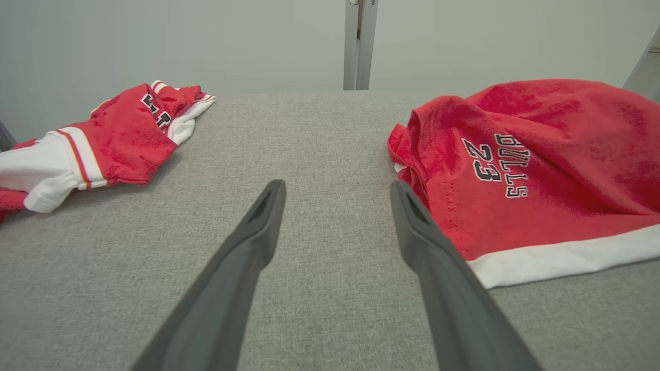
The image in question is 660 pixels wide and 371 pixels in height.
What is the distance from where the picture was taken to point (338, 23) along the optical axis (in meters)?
0.637

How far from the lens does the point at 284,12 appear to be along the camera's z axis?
606 millimetres

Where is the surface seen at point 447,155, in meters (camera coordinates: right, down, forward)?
(0.090, -0.023, 0.201)

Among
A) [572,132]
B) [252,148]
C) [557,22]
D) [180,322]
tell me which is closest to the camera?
[180,322]

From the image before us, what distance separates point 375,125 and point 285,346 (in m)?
0.255

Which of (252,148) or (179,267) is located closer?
(179,267)

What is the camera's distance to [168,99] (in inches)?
11.98

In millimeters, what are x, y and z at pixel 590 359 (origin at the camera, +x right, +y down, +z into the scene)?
(156, 105, 152)

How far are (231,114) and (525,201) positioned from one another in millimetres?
340

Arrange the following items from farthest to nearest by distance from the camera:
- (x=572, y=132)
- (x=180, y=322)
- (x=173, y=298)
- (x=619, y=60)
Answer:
(x=619, y=60) → (x=572, y=132) → (x=173, y=298) → (x=180, y=322)

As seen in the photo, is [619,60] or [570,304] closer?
[570,304]

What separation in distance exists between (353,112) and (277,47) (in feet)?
1.395

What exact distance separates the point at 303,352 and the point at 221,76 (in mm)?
705

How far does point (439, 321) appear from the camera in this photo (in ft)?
0.214

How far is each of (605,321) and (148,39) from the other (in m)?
0.875

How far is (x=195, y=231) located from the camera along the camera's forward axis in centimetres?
20.4

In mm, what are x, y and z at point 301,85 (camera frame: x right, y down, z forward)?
(-78, -278, 720)

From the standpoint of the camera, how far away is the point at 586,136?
0.193 metres

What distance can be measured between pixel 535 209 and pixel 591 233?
0.157 ft

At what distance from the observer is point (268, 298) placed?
17.1cm

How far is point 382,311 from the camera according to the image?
0.168m

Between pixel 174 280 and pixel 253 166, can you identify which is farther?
pixel 253 166

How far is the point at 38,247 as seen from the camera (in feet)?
0.636
